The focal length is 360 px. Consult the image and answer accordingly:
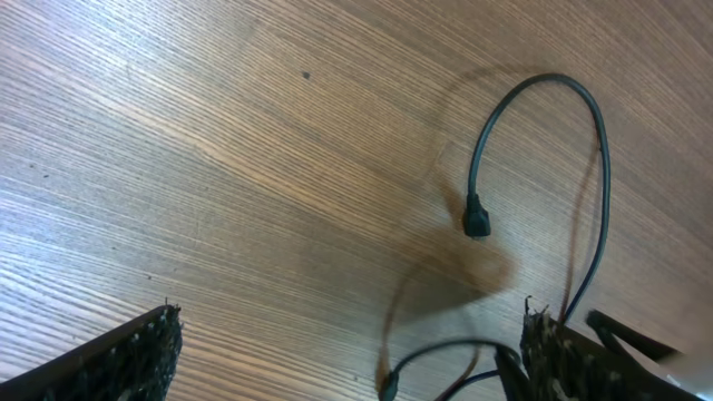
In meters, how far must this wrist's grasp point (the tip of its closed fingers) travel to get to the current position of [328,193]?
0.19

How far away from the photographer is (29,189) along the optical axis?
0.760 feet

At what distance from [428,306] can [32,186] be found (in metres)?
0.31

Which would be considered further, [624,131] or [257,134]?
[624,131]

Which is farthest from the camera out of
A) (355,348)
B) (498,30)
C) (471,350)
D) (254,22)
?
(471,350)

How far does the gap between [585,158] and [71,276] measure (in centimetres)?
42.3

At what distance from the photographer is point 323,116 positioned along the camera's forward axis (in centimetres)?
26.2

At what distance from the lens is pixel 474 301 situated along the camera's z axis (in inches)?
13.25

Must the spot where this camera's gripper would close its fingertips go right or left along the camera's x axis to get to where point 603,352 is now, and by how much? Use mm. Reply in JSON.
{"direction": "right", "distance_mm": 50}

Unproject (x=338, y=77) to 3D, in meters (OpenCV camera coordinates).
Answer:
(-0.014, -0.088, 0.258)

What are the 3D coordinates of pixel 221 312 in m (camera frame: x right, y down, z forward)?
(-0.107, 0.087, 0.283)

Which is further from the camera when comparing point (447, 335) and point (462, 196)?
point (447, 335)

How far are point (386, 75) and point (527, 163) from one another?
0.15 meters

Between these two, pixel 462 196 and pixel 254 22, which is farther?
pixel 462 196

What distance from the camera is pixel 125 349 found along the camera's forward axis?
2.86 inches

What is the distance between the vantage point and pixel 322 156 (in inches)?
10.62

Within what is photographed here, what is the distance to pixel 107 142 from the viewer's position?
235mm

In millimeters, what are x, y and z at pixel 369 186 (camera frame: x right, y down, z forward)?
(9, -12, 284)

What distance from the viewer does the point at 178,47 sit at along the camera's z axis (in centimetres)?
23.0

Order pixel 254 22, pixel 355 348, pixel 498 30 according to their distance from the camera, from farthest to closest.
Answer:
pixel 355 348 > pixel 498 30 > pixel 254 22

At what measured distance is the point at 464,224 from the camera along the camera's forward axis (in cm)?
31.2

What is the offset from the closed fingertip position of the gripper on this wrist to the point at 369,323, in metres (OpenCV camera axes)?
(0.012, 0.073, 0.221)

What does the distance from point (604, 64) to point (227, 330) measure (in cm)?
38.4

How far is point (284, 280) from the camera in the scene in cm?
28.8

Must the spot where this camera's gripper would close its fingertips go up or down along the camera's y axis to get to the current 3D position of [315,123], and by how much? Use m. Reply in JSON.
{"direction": "up", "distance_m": 0.090}

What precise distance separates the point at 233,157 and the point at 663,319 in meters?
0.49

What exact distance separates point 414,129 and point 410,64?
48 mm
